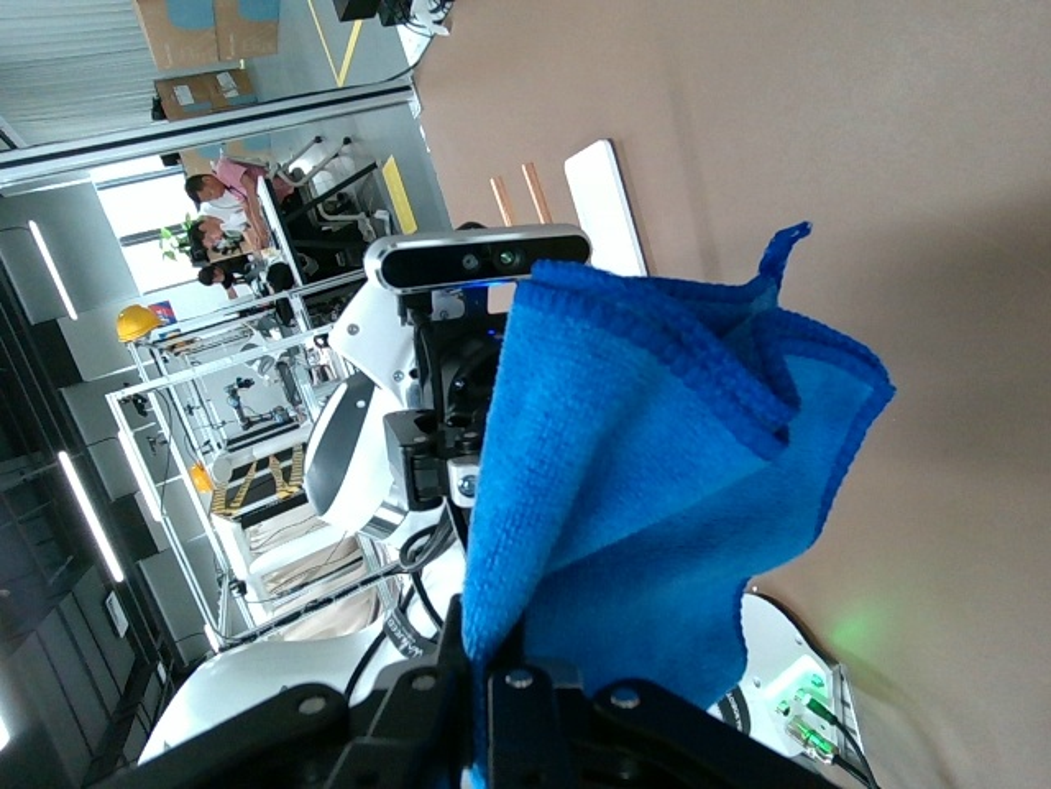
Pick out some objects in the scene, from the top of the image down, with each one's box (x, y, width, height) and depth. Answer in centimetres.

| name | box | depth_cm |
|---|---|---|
| white rectangular board | [565, 140, 84, 136] | 79.7 |
| wooden stick | [522, 161, 30, 63] | 75.6 |
| wooden stick | [489, 176, 27, 51] | 78.0 |

